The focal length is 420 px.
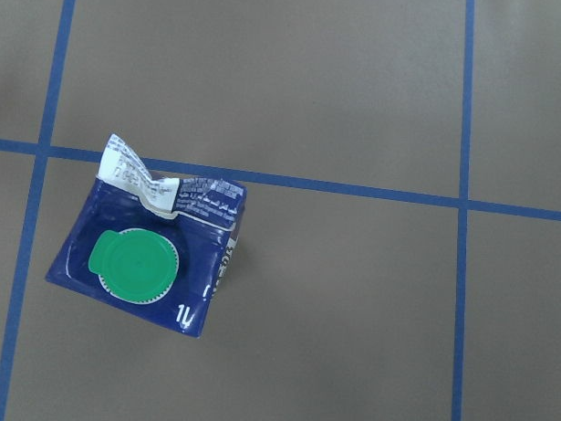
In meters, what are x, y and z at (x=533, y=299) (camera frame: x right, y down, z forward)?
(0.259, 0.092, 0.436)

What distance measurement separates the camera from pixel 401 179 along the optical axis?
426 millimetres

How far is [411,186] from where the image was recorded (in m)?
0.427

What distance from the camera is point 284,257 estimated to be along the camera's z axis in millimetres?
396

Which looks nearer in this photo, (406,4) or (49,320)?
(49,320)

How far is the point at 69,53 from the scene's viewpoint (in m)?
0.384

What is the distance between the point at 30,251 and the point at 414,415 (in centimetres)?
37.7

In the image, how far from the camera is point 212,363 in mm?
374

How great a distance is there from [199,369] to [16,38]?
0.337m

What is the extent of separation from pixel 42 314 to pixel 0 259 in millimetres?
58

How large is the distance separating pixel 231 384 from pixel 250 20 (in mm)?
343

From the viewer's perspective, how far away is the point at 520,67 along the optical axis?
466mm

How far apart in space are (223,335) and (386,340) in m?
0.154

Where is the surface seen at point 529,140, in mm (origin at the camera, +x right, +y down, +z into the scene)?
(267, -75, 457)

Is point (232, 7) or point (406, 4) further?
point (406, 4)

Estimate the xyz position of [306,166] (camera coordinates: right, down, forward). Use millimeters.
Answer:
(25, -42, 410)

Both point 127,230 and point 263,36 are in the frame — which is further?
point 263,36

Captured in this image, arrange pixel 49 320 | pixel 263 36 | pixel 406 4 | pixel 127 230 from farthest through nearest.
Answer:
pixel 406 4, pixel 263 36, pixel 49 320, pixel 127 230

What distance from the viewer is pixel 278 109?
1.353ft

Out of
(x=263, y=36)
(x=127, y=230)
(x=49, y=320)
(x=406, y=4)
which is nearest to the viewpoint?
(x=127, y=230)

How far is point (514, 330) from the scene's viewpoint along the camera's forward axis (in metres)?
0.428

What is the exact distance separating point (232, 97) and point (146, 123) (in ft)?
0.275

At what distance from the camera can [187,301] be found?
0.193 m
